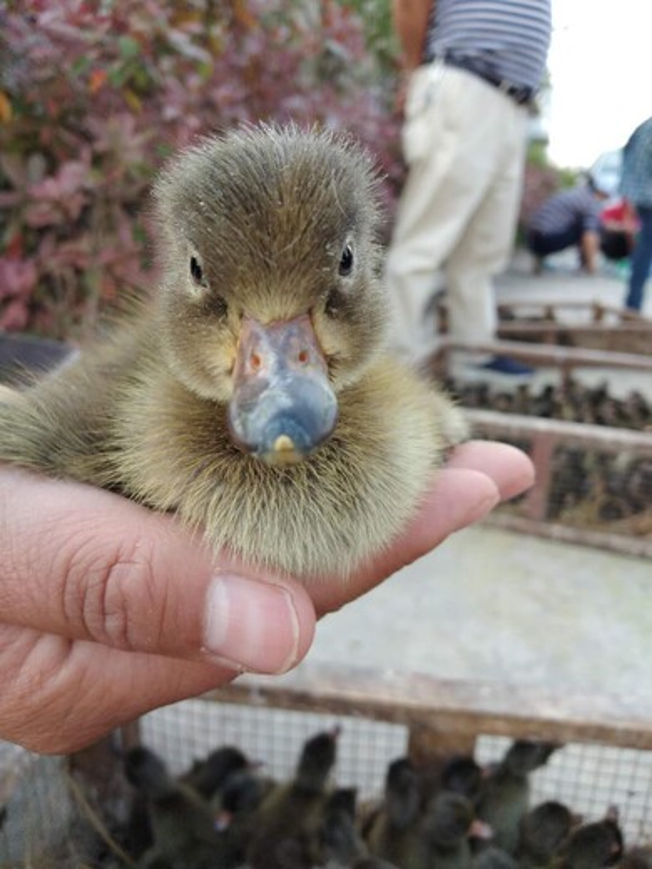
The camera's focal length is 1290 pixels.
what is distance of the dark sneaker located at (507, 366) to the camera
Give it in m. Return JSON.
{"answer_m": 4.44}
